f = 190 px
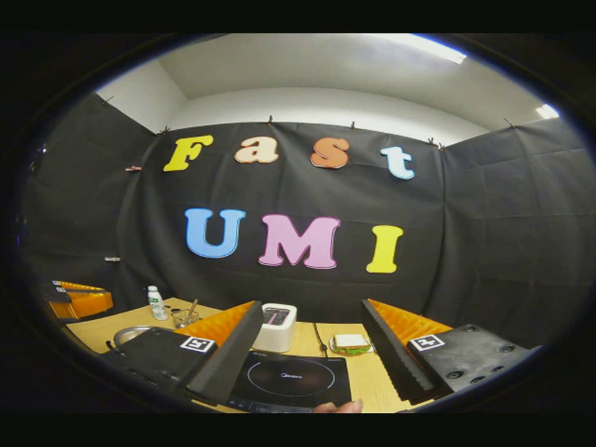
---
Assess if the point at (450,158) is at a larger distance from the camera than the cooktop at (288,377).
Yes.

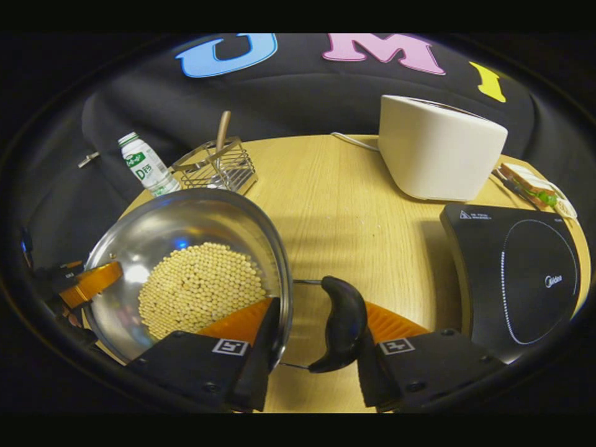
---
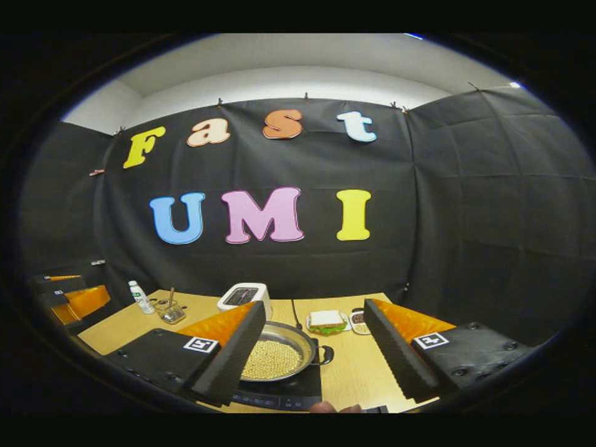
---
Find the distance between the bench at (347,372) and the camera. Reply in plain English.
Roughly 11.6 in from the viewpoint.

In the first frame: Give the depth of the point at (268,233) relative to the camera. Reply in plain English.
Maybe 33.1 in.

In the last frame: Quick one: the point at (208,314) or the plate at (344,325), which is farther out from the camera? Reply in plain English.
The point at (208,314) is the more distant one.

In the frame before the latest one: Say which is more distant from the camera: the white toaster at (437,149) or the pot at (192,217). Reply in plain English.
The pot.

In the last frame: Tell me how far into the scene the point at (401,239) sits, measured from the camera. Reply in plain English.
Looks like 32.8 in.

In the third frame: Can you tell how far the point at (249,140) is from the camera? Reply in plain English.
The point at (249,140) sits about 30.1 in away.

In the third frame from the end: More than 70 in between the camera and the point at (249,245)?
No.

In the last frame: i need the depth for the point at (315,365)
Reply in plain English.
Looks like 12.3 in.

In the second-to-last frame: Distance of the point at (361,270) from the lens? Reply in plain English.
Depth: 6.8 in.

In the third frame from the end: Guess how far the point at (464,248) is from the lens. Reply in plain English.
About 25.2 in from the camera.

